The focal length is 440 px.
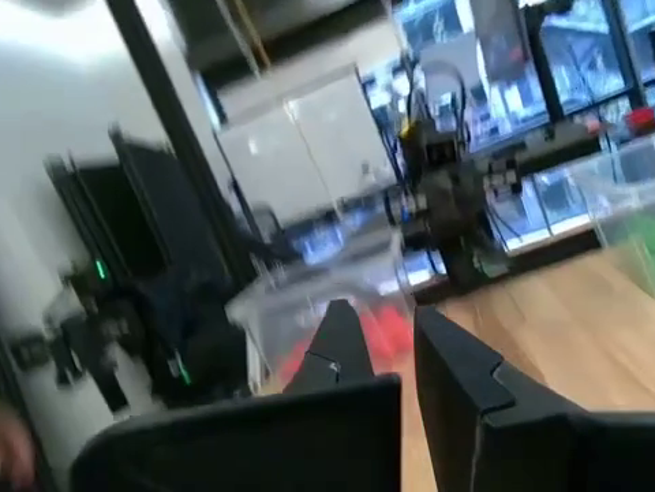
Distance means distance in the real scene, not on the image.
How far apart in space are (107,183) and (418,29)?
2.375 metres

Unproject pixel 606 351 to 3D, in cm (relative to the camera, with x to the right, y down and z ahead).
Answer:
(28.3, 10.8, 41.9)

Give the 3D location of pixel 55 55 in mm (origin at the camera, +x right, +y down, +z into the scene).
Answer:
(-1482, -1045, 2597)

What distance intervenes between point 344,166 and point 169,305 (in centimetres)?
256.8

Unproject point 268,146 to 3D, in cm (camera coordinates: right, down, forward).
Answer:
(-44.1, -75.6, 345.8)

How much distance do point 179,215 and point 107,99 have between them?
0.822 m

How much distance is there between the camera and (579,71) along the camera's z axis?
3.188 meters

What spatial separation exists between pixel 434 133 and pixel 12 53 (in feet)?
8.443

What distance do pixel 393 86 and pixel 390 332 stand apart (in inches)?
120.27

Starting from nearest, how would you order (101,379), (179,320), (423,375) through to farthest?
(423,375) < (101,379) < (179,320)

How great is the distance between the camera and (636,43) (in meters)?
3.029

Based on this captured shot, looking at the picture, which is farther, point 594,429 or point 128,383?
point 128,383

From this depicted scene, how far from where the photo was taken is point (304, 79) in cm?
344.6

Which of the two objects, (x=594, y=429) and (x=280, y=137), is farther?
(x=280, y=137)

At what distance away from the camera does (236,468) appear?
4.3cm

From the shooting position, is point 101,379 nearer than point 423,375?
No

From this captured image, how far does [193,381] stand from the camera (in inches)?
35.19

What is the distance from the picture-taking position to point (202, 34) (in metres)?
3.575

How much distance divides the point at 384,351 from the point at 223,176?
124.86 inches

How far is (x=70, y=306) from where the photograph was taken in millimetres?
785

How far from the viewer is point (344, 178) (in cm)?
337.3

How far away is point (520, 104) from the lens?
3032 millimetres

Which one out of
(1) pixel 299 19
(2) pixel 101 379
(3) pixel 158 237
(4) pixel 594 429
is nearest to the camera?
(4) pixel 594 429
